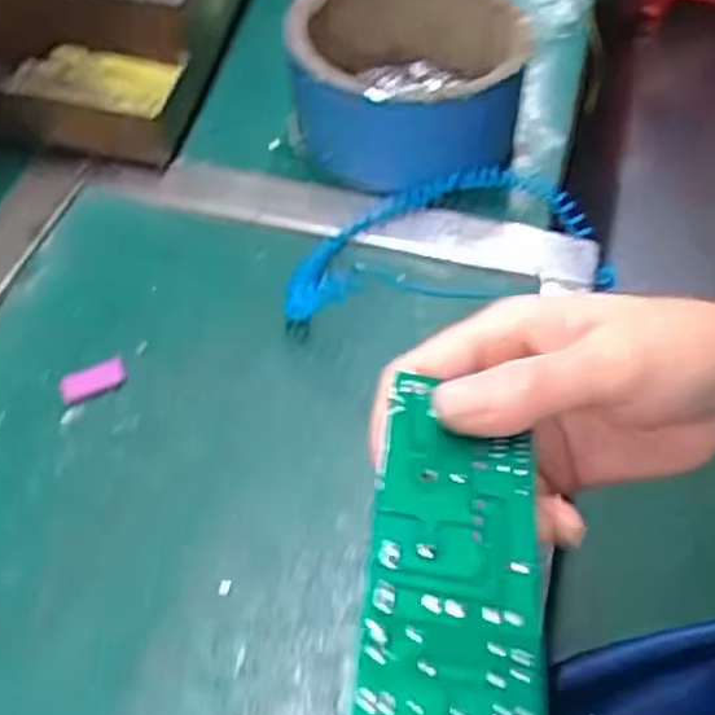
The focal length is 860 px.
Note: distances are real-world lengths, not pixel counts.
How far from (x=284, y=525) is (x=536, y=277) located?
172mm

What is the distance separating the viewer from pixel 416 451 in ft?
0.778

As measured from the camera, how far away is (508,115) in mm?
430

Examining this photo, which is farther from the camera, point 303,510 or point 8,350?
point 8,350

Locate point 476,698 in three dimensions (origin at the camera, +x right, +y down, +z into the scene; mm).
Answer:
(27, 76, 190)

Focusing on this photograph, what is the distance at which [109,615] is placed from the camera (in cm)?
31.5

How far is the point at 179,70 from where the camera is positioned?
0.449 metres

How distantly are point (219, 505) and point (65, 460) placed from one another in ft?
0.222

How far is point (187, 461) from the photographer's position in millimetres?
356

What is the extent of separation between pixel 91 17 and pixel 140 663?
33.0 centimetres

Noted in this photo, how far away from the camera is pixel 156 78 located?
18.12 inches

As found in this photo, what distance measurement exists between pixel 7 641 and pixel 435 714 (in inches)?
7.42

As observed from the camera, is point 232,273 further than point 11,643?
Yes

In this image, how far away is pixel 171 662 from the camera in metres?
0.303

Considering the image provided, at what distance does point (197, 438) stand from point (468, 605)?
18.3cm

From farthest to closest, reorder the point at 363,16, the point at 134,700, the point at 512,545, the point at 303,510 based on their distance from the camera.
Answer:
the point at 363,16
the point at 303,510
the point at 134,700
the point at 512,545

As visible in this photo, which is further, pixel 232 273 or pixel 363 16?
pixel 363 16

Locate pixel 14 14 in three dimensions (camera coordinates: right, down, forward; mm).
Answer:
(-178, -179, 466)

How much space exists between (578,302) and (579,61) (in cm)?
31.6

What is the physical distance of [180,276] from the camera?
0.420 m

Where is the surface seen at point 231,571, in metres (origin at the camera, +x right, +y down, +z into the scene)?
(-0.047, 0.080, 0.324)

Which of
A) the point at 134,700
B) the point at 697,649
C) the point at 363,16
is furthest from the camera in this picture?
the point at 363,16

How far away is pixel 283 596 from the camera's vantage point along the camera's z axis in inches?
12.58
